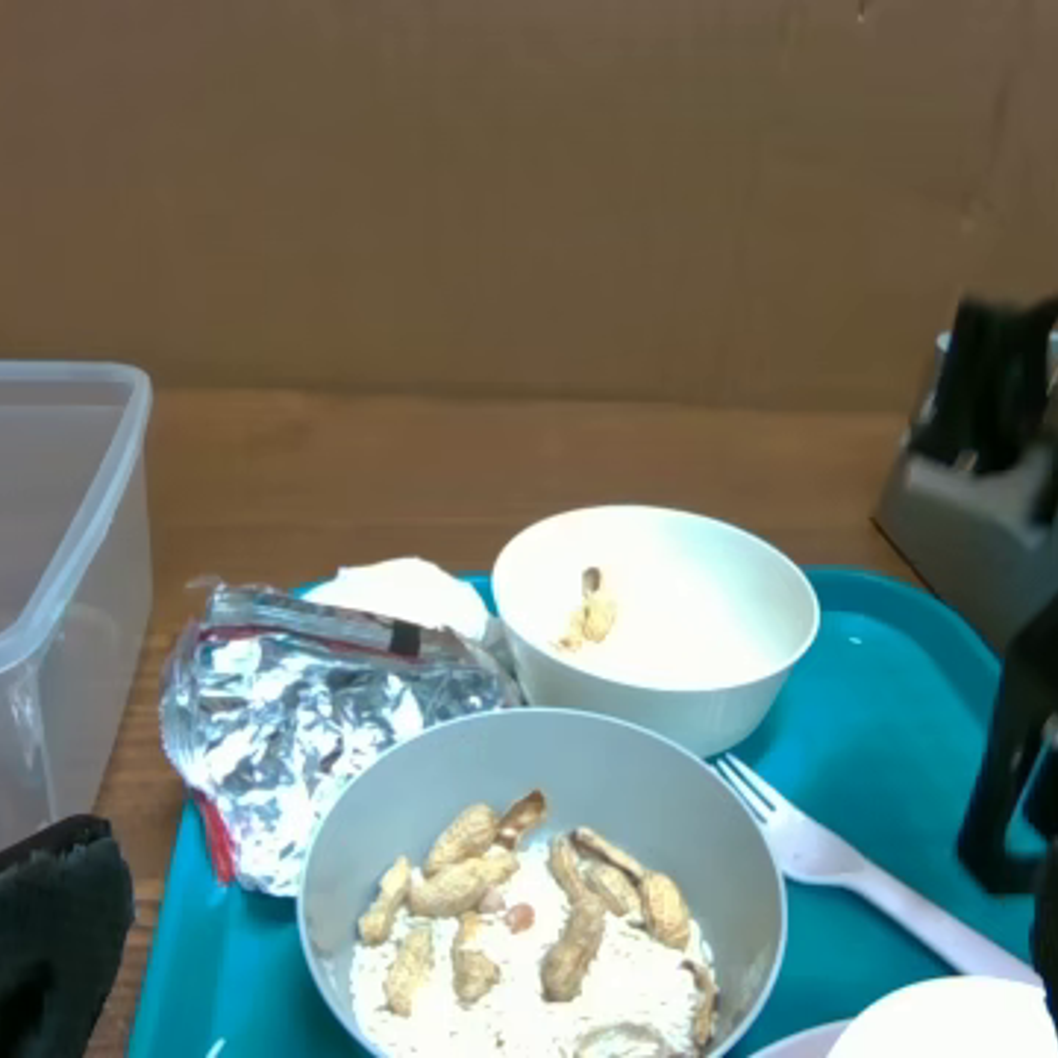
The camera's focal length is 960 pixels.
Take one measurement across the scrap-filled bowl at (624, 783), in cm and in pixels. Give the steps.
Real span: about 12.1 cm
Edges: (300, 884), (779, 880)
Span in the image = sqrt((779 - 300)^2 + (884 - 880)^2) = 479 px
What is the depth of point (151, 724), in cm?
33.8
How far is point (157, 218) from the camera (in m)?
0.547
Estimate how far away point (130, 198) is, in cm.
54.1
